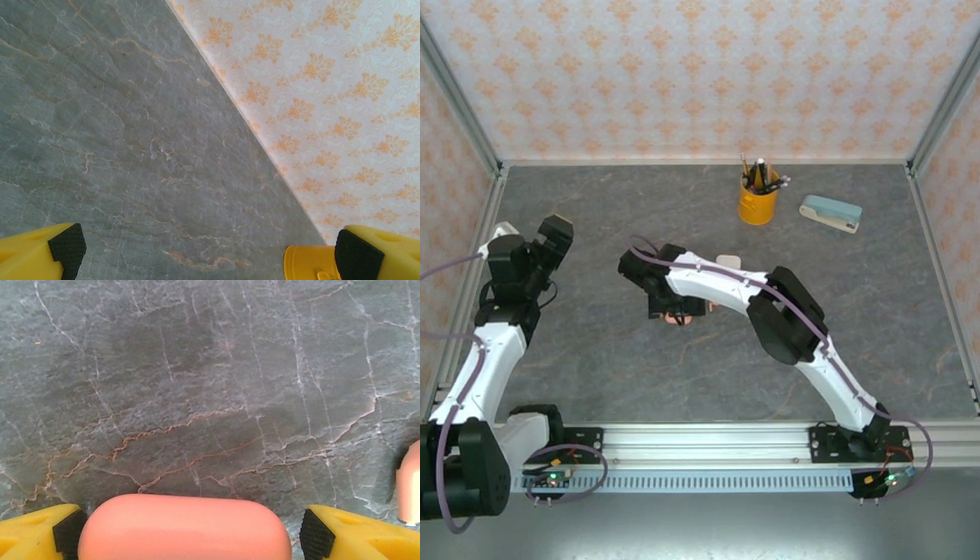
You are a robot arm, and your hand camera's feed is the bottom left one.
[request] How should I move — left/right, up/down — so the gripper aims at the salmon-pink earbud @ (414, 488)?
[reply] right 0.070 m and up 0.008 m
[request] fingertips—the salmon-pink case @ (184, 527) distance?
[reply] ~0.021 m
